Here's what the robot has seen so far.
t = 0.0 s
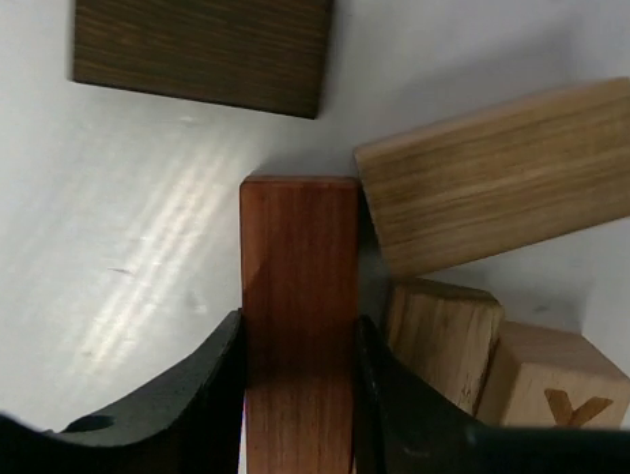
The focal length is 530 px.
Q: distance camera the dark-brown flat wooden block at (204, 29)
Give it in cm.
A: 12.3 cm.
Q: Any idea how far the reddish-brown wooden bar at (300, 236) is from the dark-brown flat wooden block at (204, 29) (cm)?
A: Close to 5.2 cm.
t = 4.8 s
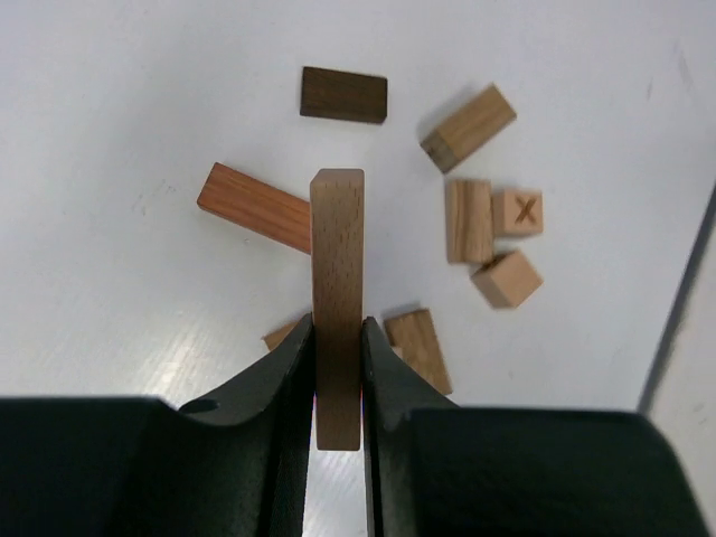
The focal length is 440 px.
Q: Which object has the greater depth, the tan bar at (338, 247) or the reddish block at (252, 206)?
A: the reddish block
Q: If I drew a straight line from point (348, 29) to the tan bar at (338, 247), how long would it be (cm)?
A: Around 26.1 cm.
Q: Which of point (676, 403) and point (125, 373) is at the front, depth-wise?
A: It looks like point (125, 373) is nearer.
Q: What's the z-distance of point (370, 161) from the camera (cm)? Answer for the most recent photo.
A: The camera is 31.4 cm from point (370, 161).
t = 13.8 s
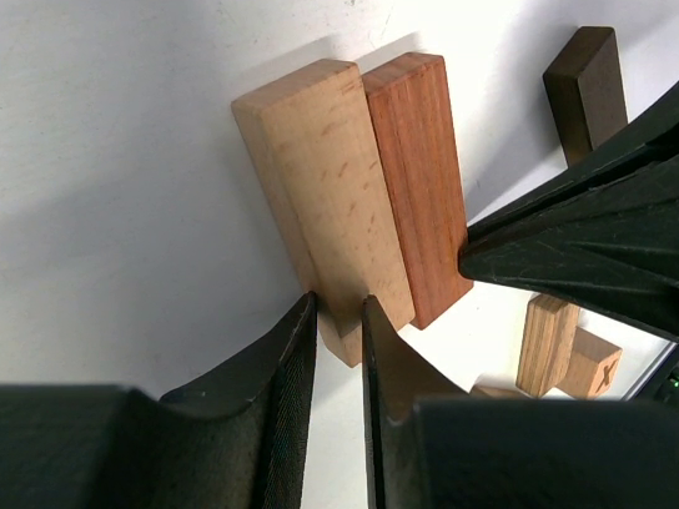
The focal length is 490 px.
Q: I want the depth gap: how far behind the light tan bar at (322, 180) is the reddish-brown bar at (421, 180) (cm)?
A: By about 2.3 cm.
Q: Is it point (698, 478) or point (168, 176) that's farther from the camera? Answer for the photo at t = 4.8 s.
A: It's point (698, 478).
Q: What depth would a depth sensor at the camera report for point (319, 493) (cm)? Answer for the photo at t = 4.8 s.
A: 28.3 cm.
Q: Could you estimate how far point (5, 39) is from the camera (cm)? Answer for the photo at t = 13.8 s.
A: Maybe 8.8 cm.
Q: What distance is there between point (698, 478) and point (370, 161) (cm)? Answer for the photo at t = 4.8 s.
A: About 35.3 cm, straight-line.
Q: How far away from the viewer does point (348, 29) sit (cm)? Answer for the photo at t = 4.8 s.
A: Roughly 32.1 cm from the viewpoint.
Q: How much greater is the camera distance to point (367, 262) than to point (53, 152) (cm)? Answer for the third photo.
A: by 4.5 cm
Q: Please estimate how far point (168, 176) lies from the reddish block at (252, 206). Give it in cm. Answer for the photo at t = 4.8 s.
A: I'd say 6.0 cm.
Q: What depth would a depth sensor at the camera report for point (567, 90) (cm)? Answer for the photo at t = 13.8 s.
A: It's 18.6 cm away.
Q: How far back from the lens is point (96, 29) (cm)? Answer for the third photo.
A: 9.6 cm or so.
